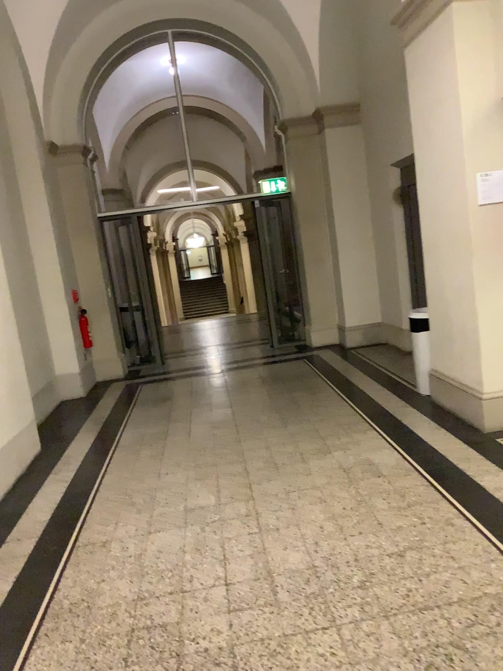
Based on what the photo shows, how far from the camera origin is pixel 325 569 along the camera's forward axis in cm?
249

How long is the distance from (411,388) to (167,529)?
2737 millimetres

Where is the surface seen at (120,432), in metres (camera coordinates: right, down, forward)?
(-1.12, 0.90, 4.83)

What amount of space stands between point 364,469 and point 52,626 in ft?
6.38

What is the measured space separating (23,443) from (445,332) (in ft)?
11.1

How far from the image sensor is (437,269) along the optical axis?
13.9 feet

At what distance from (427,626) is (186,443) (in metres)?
2.62

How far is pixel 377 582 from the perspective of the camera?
2348 mm

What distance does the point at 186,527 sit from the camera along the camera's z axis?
3035 millimetres

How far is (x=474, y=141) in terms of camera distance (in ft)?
11.8

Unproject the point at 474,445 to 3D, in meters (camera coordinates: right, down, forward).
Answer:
(1.44, 0.75, 3.58)

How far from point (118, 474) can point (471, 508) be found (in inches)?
91.5

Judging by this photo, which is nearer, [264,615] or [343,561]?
[264,615]

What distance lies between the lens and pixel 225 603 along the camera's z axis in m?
2.35

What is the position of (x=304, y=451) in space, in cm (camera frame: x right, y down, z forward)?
(38, 86, 392)

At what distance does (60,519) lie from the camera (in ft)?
11.0

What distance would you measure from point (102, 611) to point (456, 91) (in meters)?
3.59

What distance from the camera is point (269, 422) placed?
15.2 feet

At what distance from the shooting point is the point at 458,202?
3.77 meters
